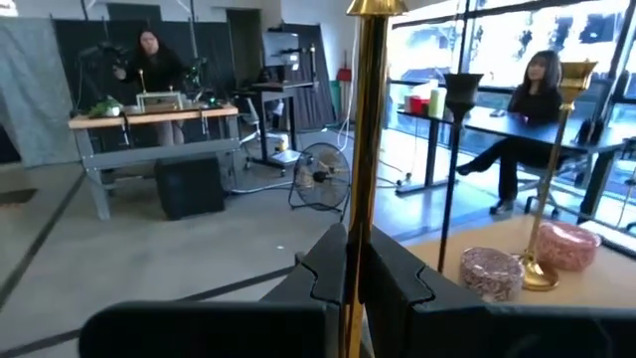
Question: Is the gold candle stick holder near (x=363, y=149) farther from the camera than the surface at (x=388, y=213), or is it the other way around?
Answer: I'd go with the surface at (x=388, y=213).

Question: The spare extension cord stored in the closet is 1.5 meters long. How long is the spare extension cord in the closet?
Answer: 1.5 meters

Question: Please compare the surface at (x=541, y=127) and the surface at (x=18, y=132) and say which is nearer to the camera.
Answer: The surface at (x=541, y=127) sits closer.

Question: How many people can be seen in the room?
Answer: Two people

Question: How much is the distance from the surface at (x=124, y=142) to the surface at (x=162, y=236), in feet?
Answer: Straight line: 2.9 feet.

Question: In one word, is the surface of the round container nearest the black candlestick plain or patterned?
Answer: Patterned

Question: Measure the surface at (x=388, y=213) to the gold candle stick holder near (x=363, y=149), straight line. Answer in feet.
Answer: Estimated: 8.9 feet.

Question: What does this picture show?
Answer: A gripper holds a gold candlestick in a workshop-like room, with people at tables in the background and more candlesticks and patterned containers on a table nearby.

